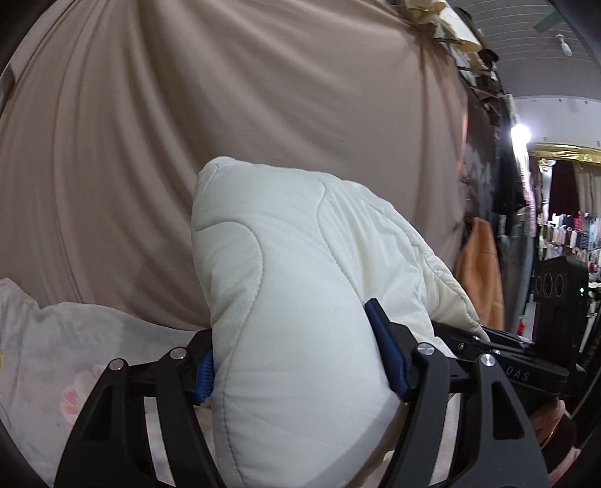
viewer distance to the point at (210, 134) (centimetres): 39.6
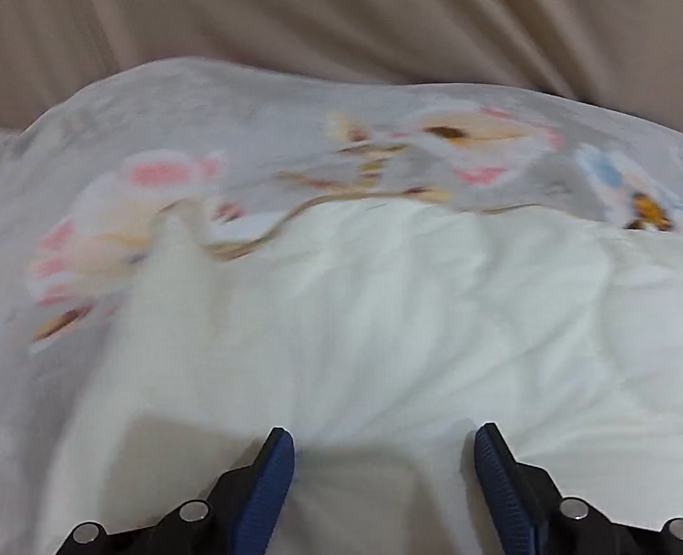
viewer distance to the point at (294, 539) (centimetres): 9.2
